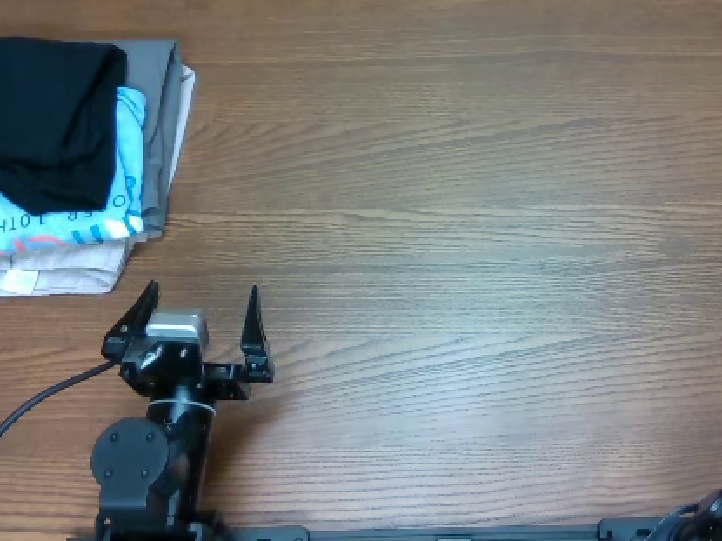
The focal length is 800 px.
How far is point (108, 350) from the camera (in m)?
0.696
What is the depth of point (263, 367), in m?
0.716
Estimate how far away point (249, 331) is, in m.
0.704
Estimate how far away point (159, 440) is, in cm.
58.7
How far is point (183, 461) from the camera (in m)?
0.621
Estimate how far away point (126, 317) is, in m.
0.714
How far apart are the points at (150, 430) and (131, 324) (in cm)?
14.6
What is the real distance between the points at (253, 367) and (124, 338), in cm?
11.5
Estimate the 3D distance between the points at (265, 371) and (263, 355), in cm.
2.5
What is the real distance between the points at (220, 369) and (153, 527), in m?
0.135
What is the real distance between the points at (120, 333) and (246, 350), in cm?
11.2
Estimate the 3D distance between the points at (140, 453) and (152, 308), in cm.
20.1
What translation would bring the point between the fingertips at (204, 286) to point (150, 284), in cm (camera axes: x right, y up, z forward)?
-4.8, 0.2, -0.9
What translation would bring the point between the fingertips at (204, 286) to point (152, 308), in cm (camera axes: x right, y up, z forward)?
-4.9, -2.1, -0.1
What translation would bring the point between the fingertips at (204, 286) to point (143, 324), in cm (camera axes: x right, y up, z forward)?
-5.6, -3.6, -0.7
